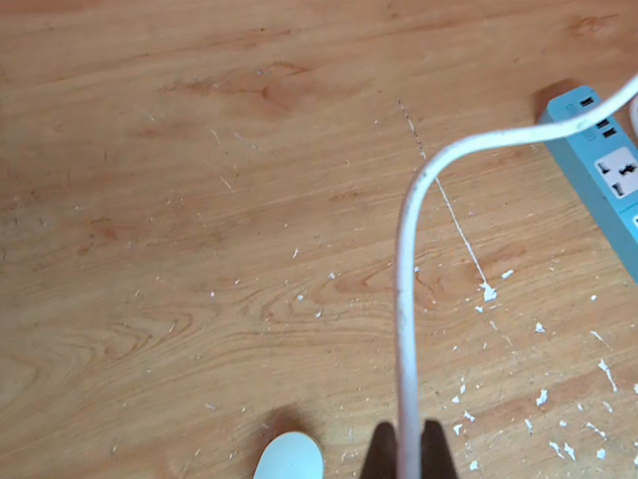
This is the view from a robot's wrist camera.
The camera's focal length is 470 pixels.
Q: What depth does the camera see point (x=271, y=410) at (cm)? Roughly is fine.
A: 35 cm.
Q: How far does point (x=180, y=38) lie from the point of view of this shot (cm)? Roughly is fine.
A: 45 cm.
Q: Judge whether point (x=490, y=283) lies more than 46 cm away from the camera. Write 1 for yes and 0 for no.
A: 0
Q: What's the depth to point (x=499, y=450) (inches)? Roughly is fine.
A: 13 in.
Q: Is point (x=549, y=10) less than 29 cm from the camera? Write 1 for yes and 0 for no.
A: 0
